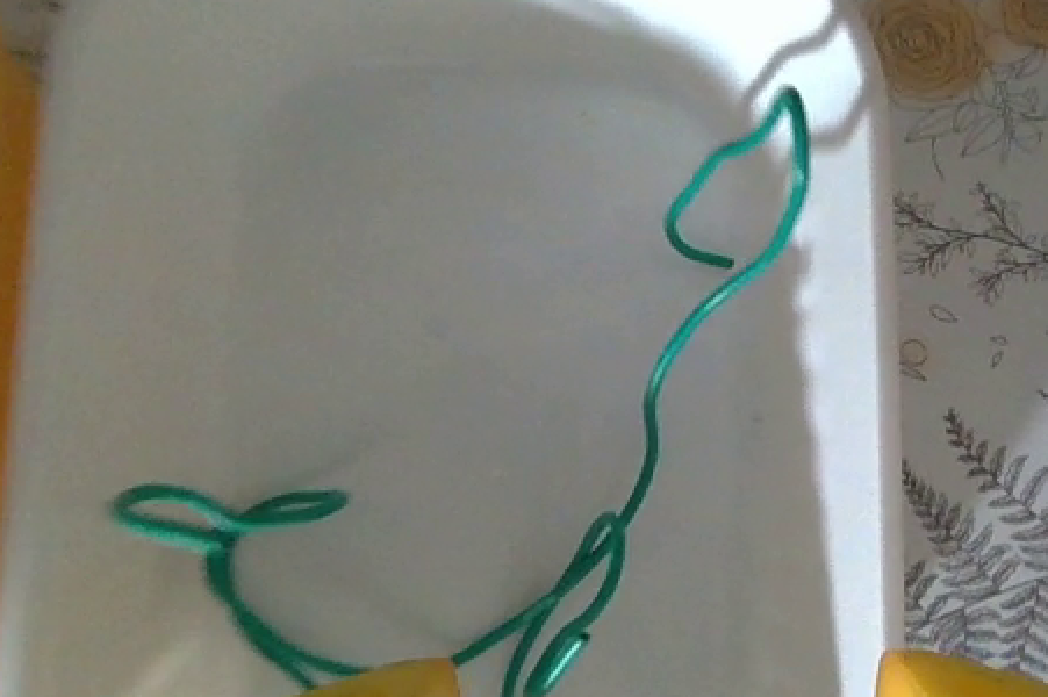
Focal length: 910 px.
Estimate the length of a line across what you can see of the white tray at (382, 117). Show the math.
True size ≈ 16.2 cm
Edges: (23, 344), (895, 426)
Size in pixels = √((895 − 23)² + (426 − 344)²) = 876 px
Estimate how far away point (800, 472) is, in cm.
21.8
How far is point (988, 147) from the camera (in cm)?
26.2
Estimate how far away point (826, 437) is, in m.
0.203
